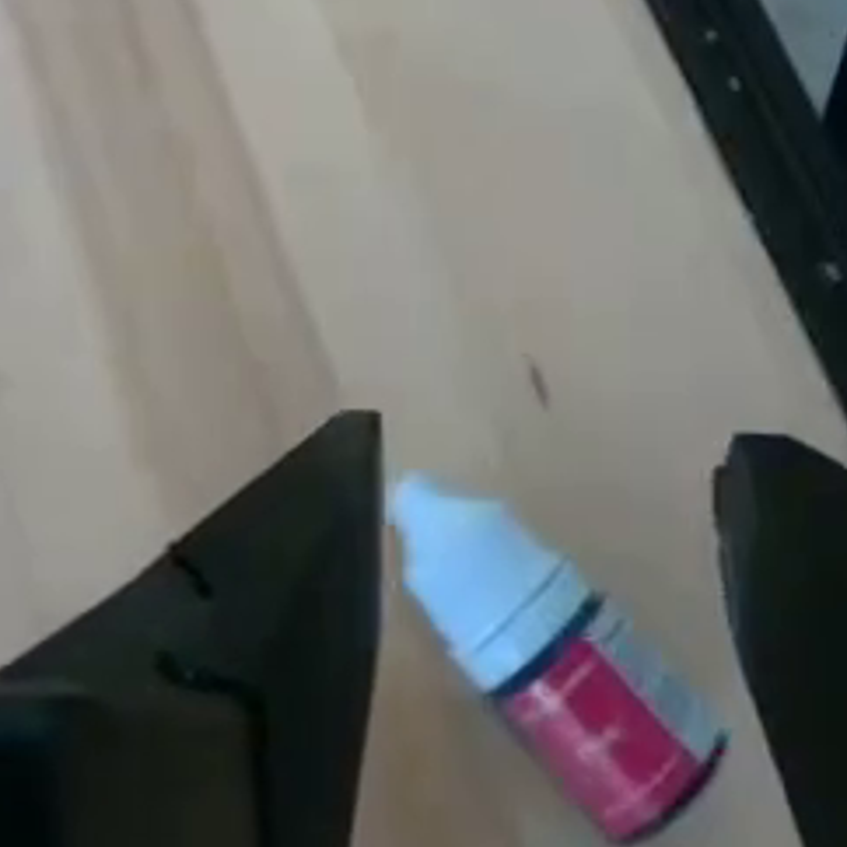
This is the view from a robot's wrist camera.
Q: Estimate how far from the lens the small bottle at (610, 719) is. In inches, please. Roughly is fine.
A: 5
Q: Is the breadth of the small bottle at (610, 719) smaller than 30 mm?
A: Yes.
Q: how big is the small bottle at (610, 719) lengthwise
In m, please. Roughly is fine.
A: 0.05
